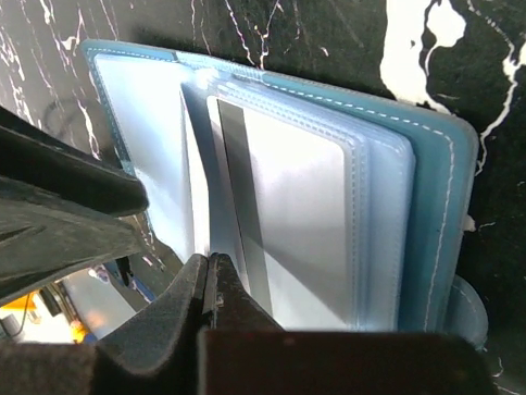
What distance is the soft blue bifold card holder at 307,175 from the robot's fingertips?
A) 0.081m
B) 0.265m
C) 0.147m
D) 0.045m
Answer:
D) 0.045m
